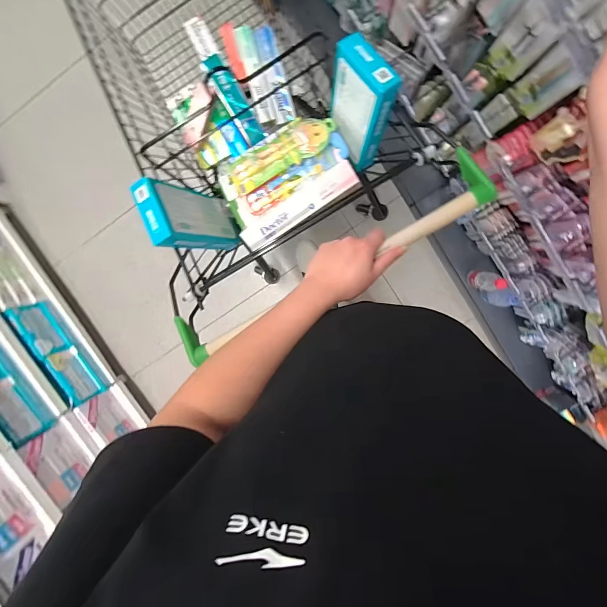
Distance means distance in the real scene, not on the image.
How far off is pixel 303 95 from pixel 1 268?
1.238 m

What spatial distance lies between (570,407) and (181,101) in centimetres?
148.1

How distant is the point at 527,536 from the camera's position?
1.179 feet

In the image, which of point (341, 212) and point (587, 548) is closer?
point (587, 548)

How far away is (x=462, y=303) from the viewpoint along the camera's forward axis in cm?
123.5

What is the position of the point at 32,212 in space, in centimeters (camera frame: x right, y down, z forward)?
(-111.3, -37.8, 141.0)

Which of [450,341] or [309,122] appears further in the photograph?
[309,122]

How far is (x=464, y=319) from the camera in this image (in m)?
1.248

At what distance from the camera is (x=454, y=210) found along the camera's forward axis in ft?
1.544

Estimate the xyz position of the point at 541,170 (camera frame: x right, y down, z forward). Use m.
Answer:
(0.509, -0.283, 0.675)

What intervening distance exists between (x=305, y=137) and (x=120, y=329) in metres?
1.262

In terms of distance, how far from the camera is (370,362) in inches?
19.10

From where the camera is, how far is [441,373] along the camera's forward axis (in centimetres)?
45.2

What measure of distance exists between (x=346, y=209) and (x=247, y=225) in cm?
72.6

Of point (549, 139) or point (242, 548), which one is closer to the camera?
point (242, 548)

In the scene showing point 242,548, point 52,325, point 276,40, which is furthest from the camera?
point 52,325

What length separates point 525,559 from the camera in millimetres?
355

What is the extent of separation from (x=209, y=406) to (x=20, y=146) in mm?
1736

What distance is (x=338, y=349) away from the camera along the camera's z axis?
49.0 cm

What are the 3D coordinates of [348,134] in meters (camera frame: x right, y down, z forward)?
(0.090, -0.331, 0.636)

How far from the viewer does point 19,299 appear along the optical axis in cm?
125.5

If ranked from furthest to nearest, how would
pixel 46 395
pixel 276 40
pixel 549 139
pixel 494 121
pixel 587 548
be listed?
1. pixel 46 395
2. pixel 276 40
3. pixel 494 121
4. pixel 549 139
5. pixel 587 548

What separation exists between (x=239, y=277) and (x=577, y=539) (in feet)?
4.025
